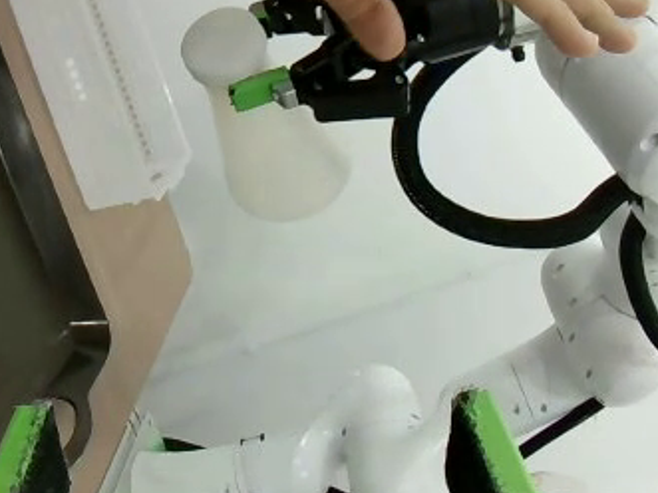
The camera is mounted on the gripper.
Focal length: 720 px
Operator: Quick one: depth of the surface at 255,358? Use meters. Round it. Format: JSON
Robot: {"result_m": 1.7}
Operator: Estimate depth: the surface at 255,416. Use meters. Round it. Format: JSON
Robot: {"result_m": 1.8}
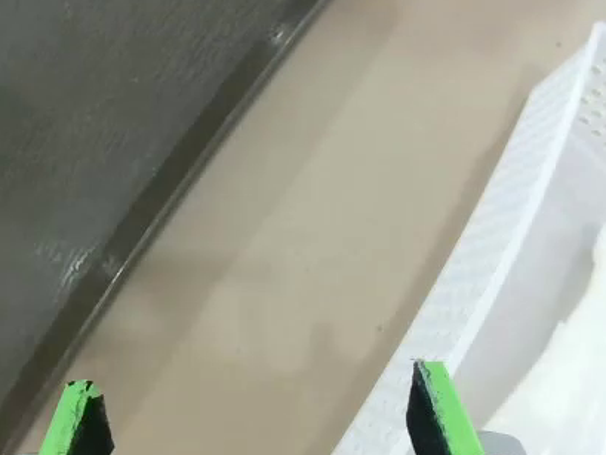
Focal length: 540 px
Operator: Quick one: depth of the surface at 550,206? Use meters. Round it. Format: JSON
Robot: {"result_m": 0.3}
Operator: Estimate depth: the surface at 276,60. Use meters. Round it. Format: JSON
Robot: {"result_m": 0.3}
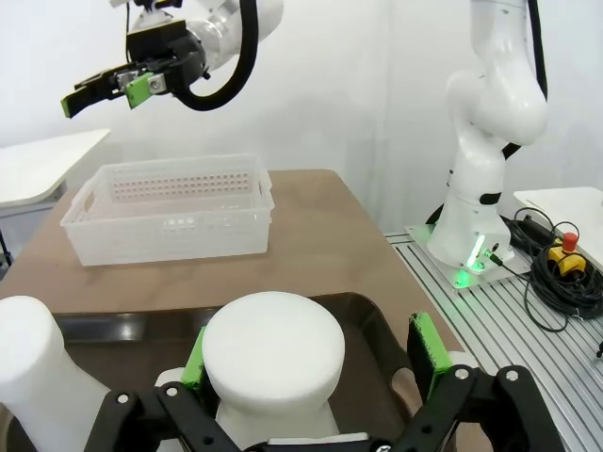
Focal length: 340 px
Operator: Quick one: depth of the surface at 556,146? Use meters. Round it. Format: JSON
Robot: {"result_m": 1.5}
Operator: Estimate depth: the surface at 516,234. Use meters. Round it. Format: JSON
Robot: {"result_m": 0.9}
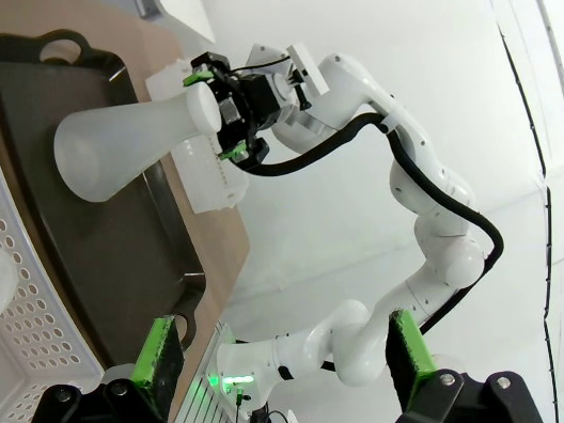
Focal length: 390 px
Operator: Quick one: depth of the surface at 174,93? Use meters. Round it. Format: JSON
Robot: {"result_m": 0.6}
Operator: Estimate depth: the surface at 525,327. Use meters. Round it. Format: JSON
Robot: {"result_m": 1.6}
